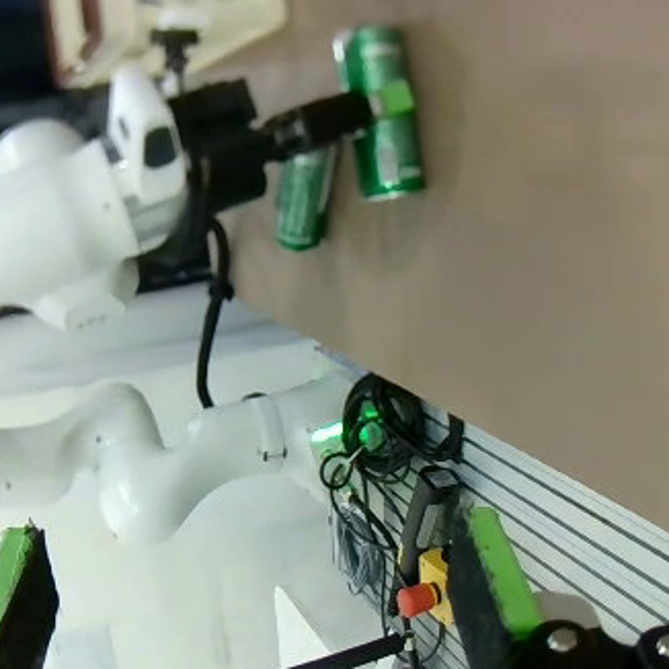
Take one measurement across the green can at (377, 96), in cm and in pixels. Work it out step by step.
Physical span ~ 12.8 cm
Edges: (365, 27), (396, 195)
Span in the image = sqrt((396 - 365)**2 + (195 - 27)**2) = 171 px
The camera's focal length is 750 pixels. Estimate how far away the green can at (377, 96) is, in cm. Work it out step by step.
Distance from the camera = focal length * physical span / span in the image = 750 * 12.8 / 171 = 56.1 cm
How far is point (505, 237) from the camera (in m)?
0.474
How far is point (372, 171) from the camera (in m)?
0.548
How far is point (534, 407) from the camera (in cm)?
47.2
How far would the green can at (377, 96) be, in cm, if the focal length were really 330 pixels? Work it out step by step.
Distance from the camera = focal length * physical span / span in the image = 330 * 12.8 / 171 = 24.7 cm
